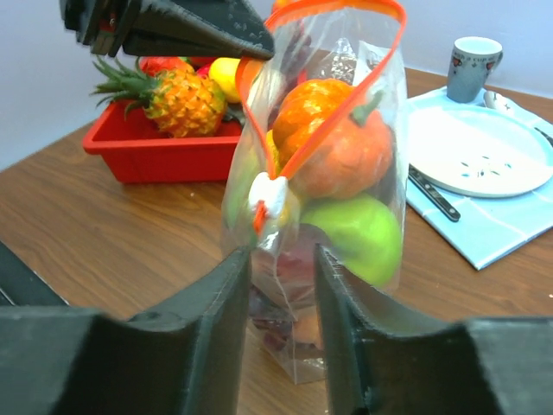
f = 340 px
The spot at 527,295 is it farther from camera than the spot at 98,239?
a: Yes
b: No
b
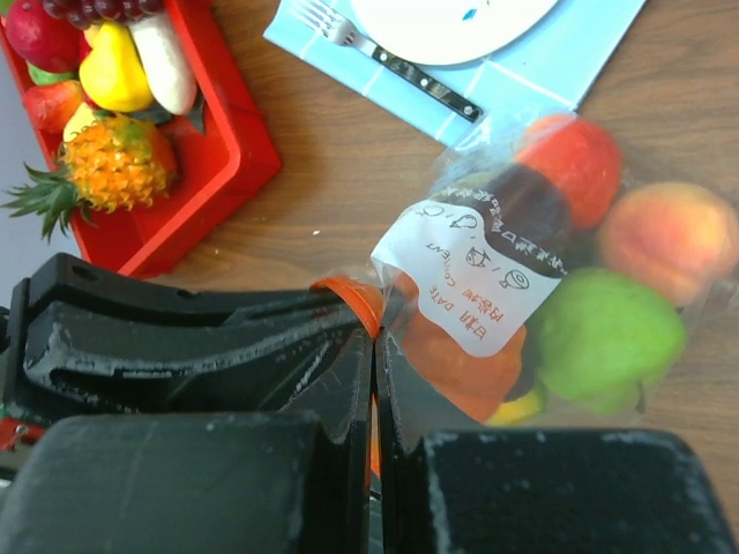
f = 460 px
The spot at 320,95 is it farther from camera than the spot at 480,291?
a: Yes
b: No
a
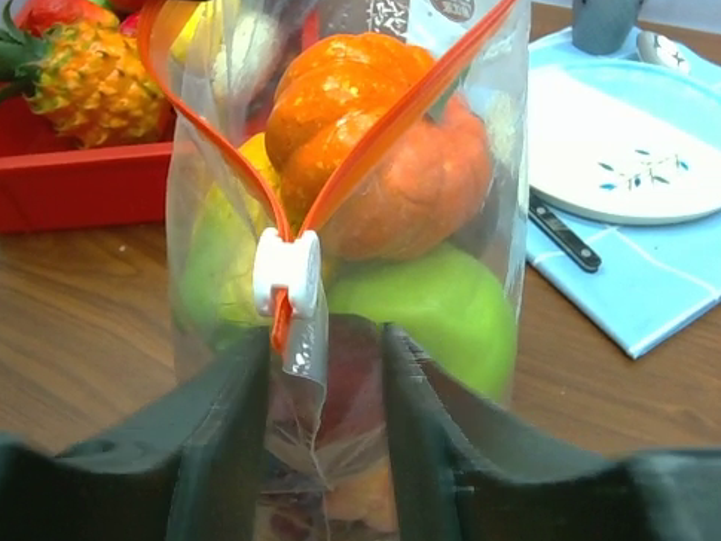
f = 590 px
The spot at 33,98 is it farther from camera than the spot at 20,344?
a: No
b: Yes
b
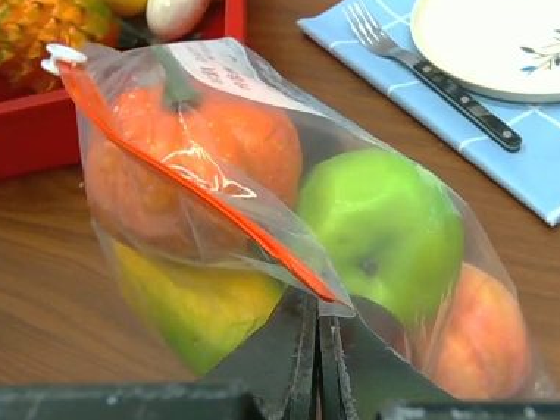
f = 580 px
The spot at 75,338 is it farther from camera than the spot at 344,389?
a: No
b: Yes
b
